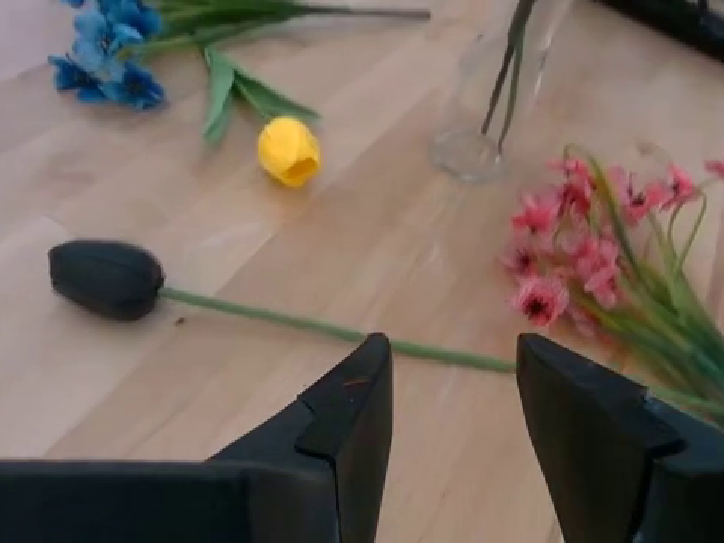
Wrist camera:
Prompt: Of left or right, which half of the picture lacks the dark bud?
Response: Right

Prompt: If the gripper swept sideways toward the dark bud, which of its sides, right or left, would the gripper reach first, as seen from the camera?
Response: Right

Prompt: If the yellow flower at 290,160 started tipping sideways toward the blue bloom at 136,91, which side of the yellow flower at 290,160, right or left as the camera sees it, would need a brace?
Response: Left

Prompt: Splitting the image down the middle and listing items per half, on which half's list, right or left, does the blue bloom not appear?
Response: Right

